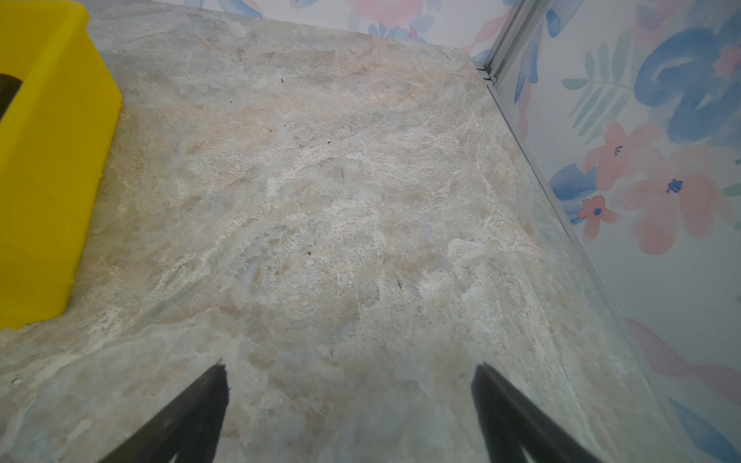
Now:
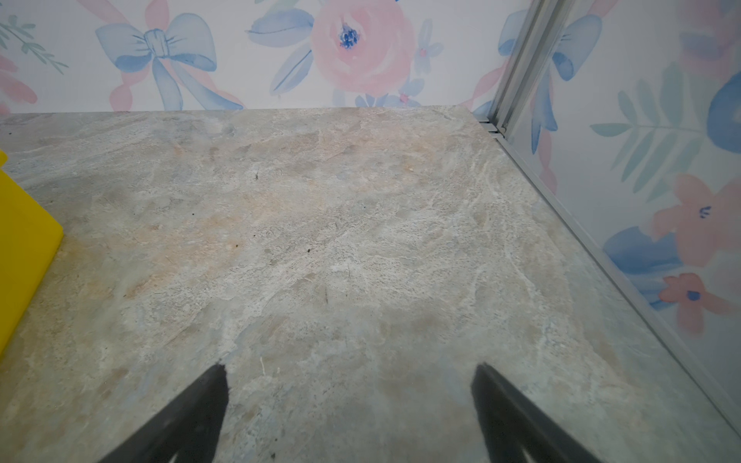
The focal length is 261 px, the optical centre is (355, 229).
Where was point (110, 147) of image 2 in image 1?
[141, 33]
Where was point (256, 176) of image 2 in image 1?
[281, 80]
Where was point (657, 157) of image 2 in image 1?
[599, 107]
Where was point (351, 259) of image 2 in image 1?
[362, 152]
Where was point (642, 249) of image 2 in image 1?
[574, 179]
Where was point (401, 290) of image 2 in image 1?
[397, 177]
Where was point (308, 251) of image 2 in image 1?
[328, 143]
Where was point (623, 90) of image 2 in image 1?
[589, 49]
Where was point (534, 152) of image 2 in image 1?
[515, 102]
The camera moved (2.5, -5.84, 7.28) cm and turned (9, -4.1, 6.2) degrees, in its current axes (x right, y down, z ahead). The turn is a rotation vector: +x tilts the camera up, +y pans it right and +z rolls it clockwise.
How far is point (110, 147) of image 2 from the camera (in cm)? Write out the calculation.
In image 1: (141, 33)
Lens distortion: small, but non-square pixels can throw off triangulation
Depth by eye ~ 31.8 cm
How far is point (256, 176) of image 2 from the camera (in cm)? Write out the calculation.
In image 1: (281, 80)
Lens distortion: small, but non-square pixels can throw off triangulation
Depth by eye ~ 28.8 cm
